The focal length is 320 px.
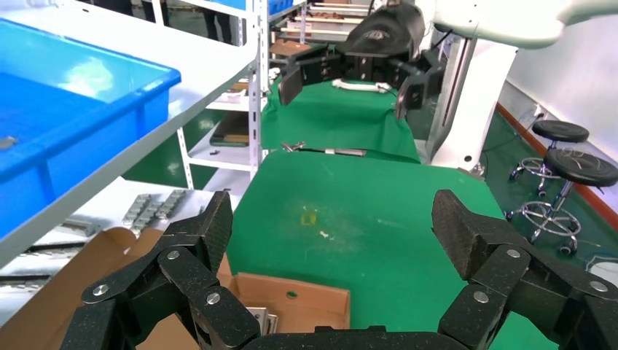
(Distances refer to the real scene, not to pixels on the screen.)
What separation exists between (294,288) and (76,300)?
31.0 cm

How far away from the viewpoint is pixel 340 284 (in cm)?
56.3

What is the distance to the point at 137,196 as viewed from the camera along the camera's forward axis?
0.883 meters

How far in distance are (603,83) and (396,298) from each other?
2.904 m

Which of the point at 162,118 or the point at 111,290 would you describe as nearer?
the point at 111,290

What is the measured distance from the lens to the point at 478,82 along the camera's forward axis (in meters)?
1.724

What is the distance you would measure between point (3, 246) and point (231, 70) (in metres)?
0.488

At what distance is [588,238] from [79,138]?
271.3cm

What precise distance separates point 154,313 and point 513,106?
13.704 ft

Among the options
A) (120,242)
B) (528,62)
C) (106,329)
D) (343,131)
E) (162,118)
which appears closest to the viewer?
(106,329)

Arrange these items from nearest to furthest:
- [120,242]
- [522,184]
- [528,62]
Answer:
[120,242] < [522,184] < [528,62]

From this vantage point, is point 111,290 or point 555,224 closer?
point 111,290

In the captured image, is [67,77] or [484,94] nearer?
[67,77]

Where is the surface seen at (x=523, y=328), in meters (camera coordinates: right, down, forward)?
(0.342, 0.240, 0.503)

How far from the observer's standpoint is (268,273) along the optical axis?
576 millimetres

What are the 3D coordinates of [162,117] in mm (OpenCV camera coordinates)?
(-187, -78, 400)

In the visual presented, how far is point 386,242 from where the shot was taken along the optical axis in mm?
653

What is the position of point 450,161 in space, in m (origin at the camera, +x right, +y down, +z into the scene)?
(0.920, -0.114, 2.066)

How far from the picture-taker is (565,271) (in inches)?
3.86

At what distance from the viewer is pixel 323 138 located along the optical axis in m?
1.548

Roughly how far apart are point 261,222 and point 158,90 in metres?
0.387

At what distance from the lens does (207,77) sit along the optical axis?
58.3 cm

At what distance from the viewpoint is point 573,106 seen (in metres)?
2.615
